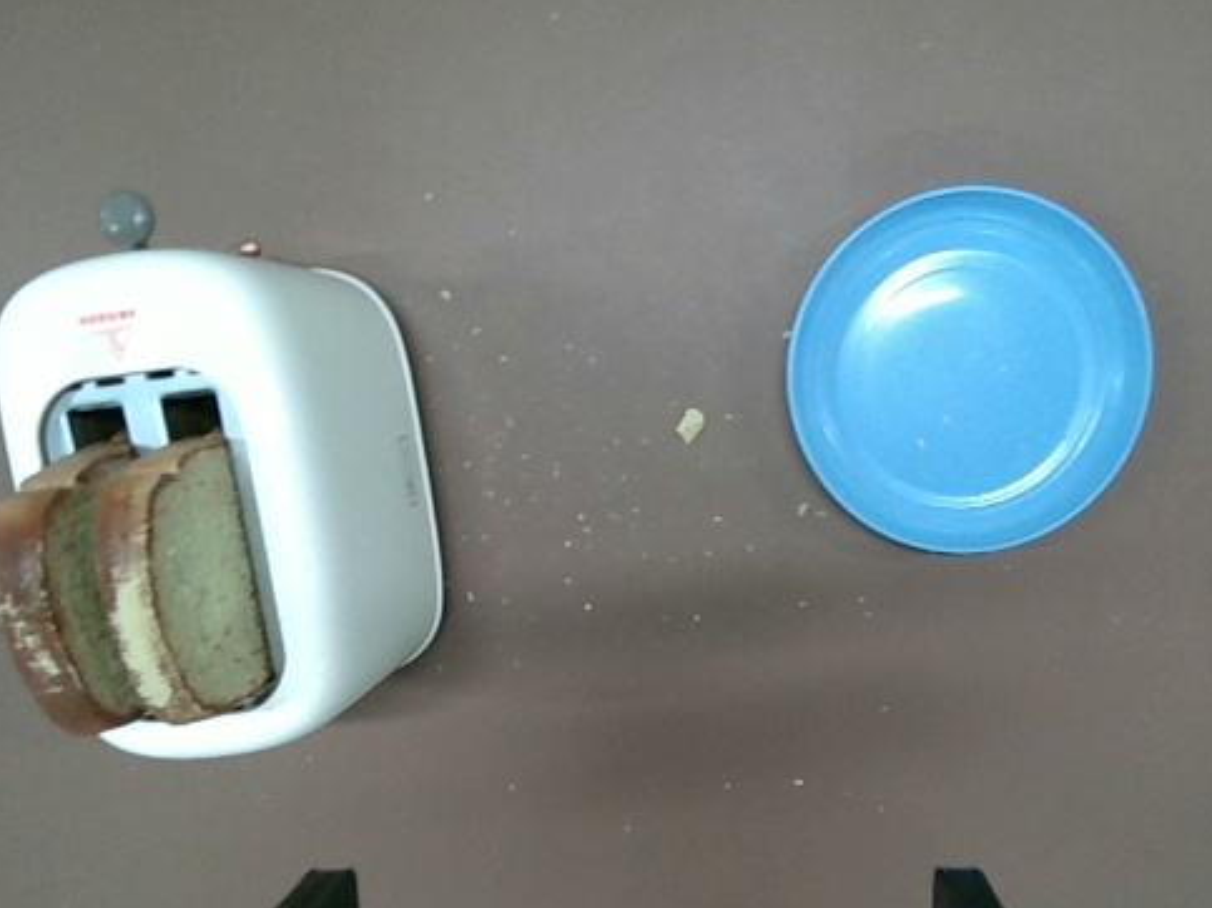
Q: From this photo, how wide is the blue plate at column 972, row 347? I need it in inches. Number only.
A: 7.8
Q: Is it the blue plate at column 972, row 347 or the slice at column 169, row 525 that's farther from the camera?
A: blue plate
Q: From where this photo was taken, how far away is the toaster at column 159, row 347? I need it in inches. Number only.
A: 15.7
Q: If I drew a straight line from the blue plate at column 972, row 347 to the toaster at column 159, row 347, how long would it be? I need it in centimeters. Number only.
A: 40.1
